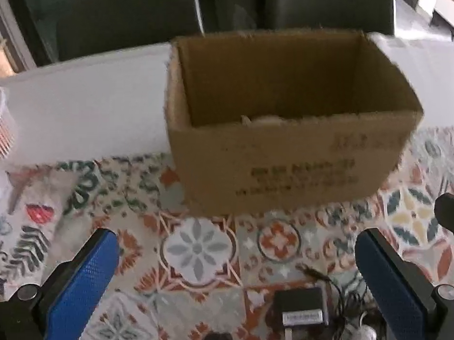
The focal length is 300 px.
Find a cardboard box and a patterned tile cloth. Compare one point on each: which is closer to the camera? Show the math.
Cardboard box: at (318, 148), depth ≈ 25.6 cm
Patterned tile cloth: at (188, 278), depth ≈ 29.7 cm
Comparison: 25.6 < 29.7
Answer: cardboard box
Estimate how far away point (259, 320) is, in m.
0.27
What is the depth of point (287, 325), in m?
0.24
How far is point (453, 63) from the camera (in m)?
0.55
